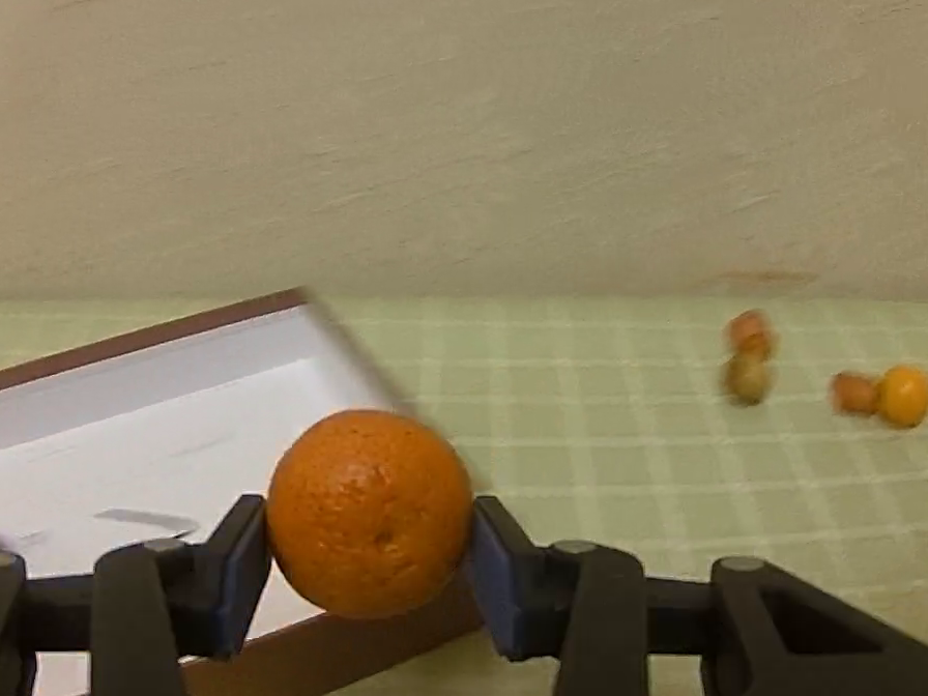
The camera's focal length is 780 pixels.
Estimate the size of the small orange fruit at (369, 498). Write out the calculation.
Real span ≈ 3.9 cm
Edge pixels: (369, 410), (369, 617)
Apparent span = 617 - 410 = 207 px
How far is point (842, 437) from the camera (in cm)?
34.9
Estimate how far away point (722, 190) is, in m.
0.46
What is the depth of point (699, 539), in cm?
30.5
